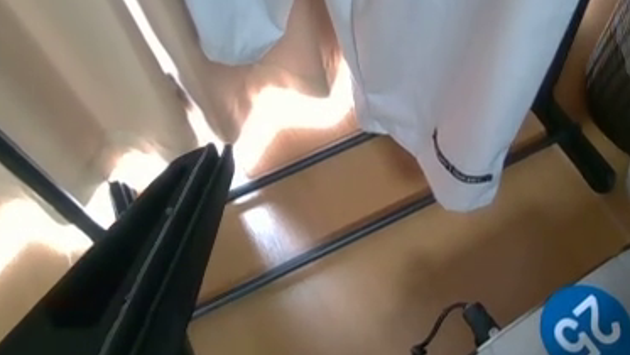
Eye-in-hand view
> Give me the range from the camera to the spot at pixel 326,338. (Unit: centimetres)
Roughly 84.2 cm from the viewpoint.
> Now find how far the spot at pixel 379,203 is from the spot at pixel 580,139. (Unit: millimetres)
It comes to 378 mm.
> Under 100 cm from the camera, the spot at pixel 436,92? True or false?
True
